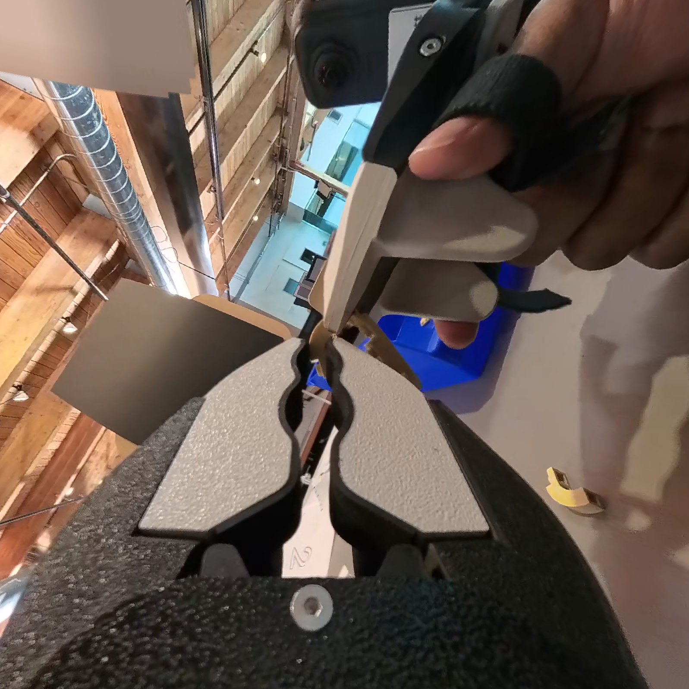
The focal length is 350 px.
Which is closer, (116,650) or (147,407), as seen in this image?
(116,650)

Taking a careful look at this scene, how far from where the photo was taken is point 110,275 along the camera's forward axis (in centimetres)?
409.3

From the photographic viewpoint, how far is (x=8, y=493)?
340.3 centimetres

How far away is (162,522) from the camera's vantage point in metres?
0.059

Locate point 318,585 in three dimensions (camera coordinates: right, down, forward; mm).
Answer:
(-4, 36, 49)

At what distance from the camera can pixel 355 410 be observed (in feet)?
0.295

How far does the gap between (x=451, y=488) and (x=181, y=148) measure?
3.506 metres

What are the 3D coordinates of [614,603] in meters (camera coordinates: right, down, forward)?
(0.095, 0.093, 0.124)

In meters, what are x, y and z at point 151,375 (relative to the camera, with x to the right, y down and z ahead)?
(-0.370, 0.064, 0.629)

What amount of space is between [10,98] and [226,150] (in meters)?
3.075

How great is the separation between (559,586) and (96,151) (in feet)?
9.831

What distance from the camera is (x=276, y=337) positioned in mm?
643

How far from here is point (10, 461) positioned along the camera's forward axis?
11.462 feet

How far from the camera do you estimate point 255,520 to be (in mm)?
62

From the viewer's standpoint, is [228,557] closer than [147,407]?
Yes

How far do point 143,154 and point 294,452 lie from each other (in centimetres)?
373.3

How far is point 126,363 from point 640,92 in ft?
2.453

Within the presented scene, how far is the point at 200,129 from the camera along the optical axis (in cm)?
456.2

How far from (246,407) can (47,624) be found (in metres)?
0.053

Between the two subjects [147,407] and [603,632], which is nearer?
[603,632]

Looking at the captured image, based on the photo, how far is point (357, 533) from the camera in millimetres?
69
